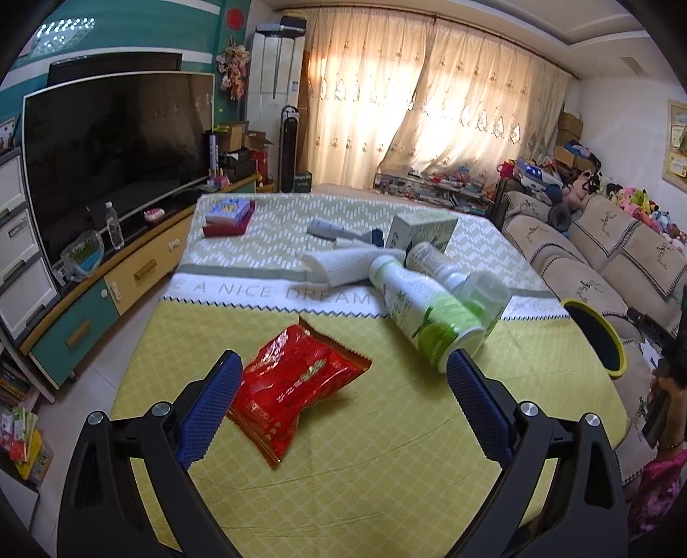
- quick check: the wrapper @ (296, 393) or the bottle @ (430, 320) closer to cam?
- The wrapper.
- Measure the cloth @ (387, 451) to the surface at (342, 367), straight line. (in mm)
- Approximately 72mm.
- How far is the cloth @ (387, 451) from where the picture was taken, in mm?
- Approximately 159mm.
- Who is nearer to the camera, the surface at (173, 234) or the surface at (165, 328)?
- The surface at (165, 328).
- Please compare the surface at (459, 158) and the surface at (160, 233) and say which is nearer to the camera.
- The surface at (160, 233).
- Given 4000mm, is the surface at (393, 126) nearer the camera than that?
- Yes.
